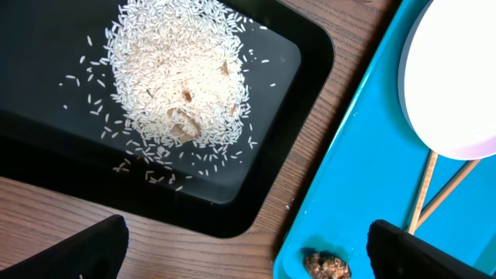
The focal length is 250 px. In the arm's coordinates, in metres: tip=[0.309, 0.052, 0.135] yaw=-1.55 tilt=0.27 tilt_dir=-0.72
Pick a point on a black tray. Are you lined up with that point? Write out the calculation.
Black tray: pixel (59, 158)
Spot straight below the gripper: (220, 137)
Gap right in the image: about -0.133 m
Gap up in the image: about -0.013 m
Image right, in the arm's axes = (cos(yaw), sin(yaw)) = (cos(-1.55), sin(-1.55)) = (0.021, -1.000)
Image up, in the arm's axes = (-sin(yaw), cos(yaw)) = (1.000, 0.021)
Move = gap right * image right + gap up * image up = -0.133 * (0.021, -1.000) + (-0.013) * (1.000, 0.021) = (-0.016, 0.133) m
New position = tip + move = (0.309, 0.052) + (-0.016, 0.133) = (0.293, 0.185) m
Length of the move = sqrt((-0.016)^2 + 0.133^2) = 0.134 m
Lined up (within 0.02 m)? 0.134 >= 0.02, so no
